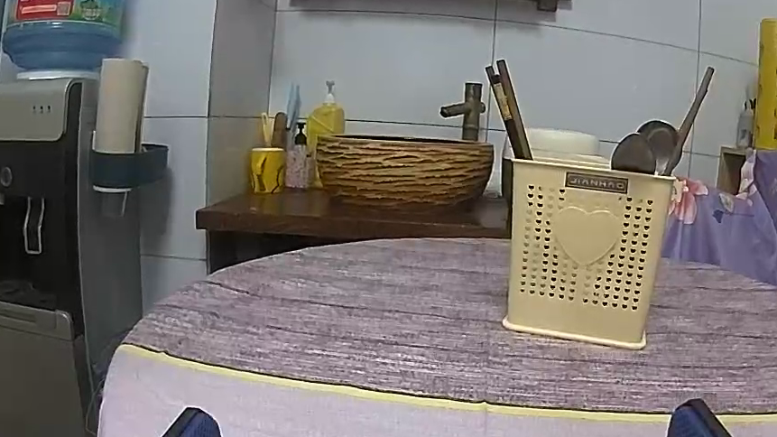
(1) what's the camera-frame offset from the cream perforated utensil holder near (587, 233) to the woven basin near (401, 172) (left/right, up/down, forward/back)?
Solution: 205 mm to the left, then 134 mm up, then 574 mm forward
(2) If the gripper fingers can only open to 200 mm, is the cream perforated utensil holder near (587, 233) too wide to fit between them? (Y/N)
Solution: N
